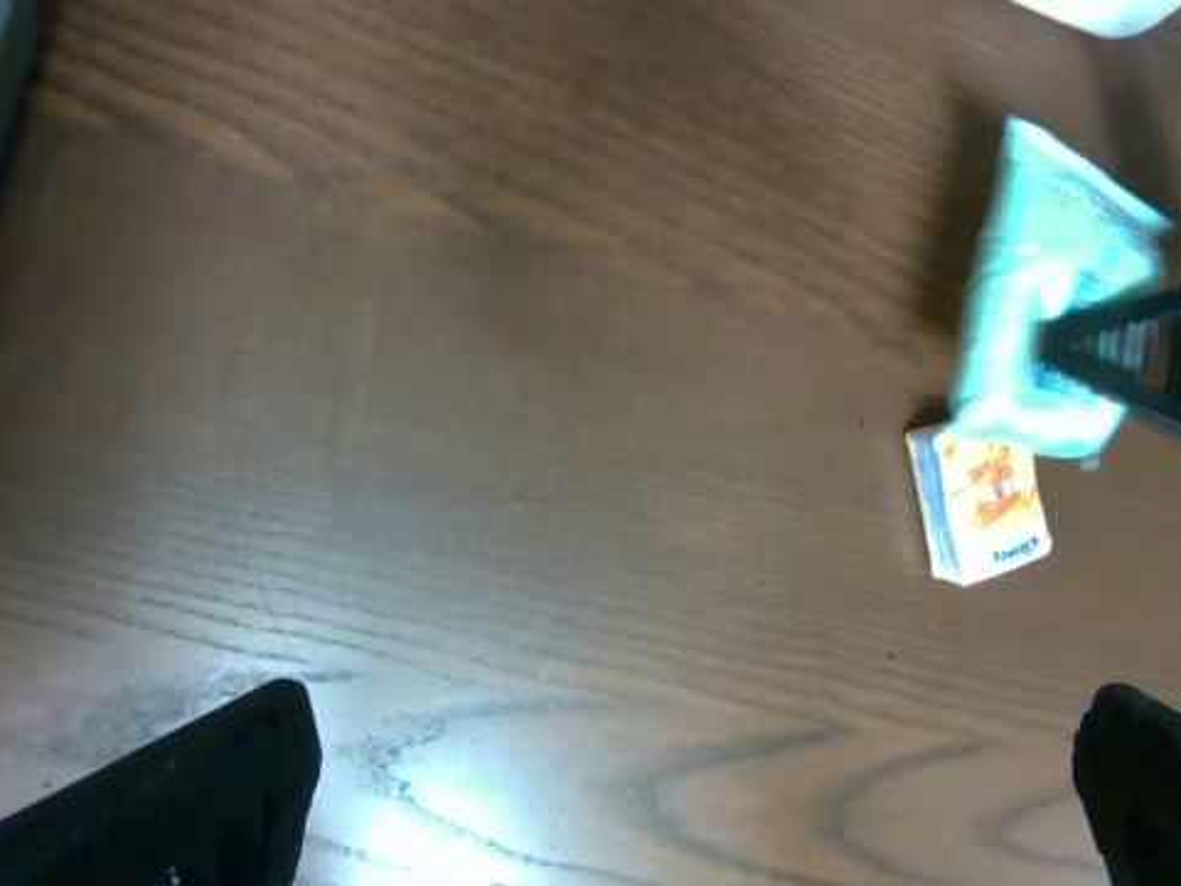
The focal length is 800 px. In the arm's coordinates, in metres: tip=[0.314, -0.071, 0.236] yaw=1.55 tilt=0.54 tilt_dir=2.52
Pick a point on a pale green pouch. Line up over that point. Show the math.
Pale green pouch: pixel (1071, 232)
Going straight down, the gripper lands at: (497, 516)
Offset right in the picture ≈ 0.212 m
Offset up in the picture ≈ 0.115 m
Picture right, in the arm's axes = (cos(yaw), sin(yaw)) = (cos(1.55), sin(1.55)) = (0.021, 1.000)
Picture up, in the arm's axes = (-sin(yaw), cos(yaw)) = (-1.000, 0.021)
Move = offset right * picture right + offset up * picture up = 0.212 * (0.021, 1.000) + 0.115 * (-1.000, 0.021) = (-0.111, 0.214) m
New position = tip + move = (0.314, -0.071) + (-0.111, 0.214) = (0.203, 0.143) m
Length of the move = sqrt((-0.111)^2 + 0.214^2) = 0.241 m
Already lined up (within 0.02 m)? 0.241 >= 0.02, so no
